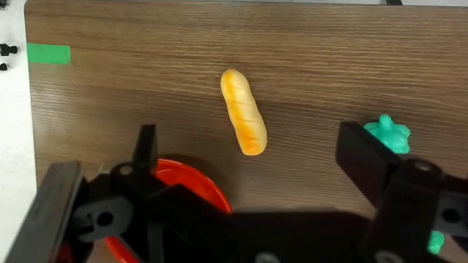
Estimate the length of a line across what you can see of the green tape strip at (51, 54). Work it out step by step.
Real span: about 5.7 cm
Edges: (27, 53), (70, 55)
Span in pixels = sqrt((70 - 27)^2 + (55 - 53)^2) = 43 px
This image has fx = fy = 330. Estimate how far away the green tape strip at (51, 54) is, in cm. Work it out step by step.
Distance from the camera = focal length * real span / span in pixels = 330 * 5.7 / 43 = 43.7 cm
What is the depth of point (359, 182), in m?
0.141
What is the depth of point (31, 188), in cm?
128.1
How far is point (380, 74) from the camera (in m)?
0.350
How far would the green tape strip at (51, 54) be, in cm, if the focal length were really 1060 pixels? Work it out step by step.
Distance from the camera = focal length * real span / span in pixels = 1060 * 5.7 / 43 = 140.5 cm
